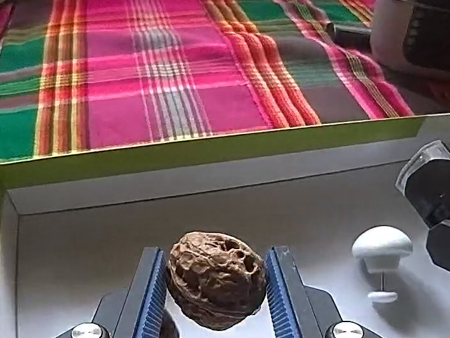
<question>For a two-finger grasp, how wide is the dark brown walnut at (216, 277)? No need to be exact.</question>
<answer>Roughly 28 mm</answer>
